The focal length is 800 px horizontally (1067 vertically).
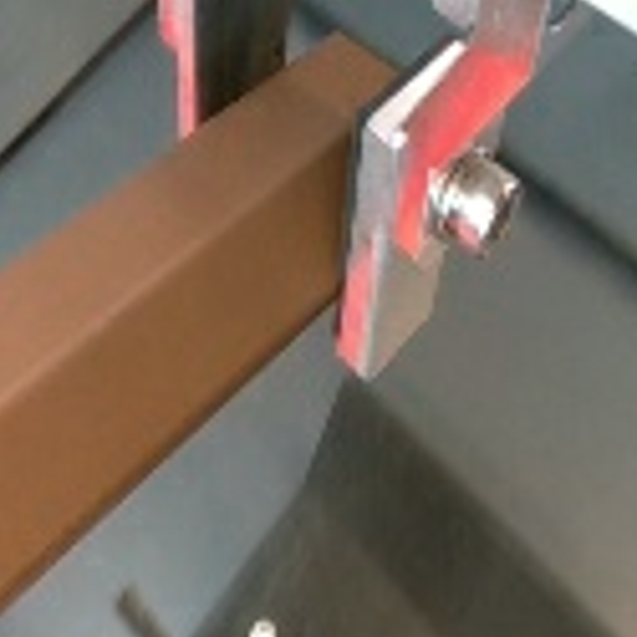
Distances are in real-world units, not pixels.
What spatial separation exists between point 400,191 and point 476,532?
17.6 cm

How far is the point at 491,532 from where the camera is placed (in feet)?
0.89

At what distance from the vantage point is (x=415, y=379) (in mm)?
337

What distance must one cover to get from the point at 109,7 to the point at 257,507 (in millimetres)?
219

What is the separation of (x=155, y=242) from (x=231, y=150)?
0.02m

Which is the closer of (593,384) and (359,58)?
(359,58)

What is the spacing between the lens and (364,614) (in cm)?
29.2

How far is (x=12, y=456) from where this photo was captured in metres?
0.10

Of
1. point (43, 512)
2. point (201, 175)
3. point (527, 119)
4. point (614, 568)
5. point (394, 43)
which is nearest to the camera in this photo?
point (43, 512)

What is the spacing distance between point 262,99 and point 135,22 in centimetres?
31.5

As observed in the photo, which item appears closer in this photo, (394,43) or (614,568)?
(614,568)

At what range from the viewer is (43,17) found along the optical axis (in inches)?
15.64

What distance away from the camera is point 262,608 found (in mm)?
294

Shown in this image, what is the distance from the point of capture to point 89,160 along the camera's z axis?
0.40 m

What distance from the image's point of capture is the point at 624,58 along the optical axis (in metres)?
0.34

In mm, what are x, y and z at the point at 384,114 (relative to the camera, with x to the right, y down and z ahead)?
(9, -22, 117)

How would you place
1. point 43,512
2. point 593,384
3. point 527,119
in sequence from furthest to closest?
point 527,119 → point 593,384 → point 43,512

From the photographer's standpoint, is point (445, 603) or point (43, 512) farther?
point (445, 603)

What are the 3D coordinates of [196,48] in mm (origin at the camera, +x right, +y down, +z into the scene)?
(-21, -35, 140)

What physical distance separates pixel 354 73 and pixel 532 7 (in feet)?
0.15

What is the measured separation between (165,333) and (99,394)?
1.3 cm

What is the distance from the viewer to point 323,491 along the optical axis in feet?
1.01

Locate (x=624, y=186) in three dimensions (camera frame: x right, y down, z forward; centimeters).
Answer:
(12.5, -4.0, 34.5)
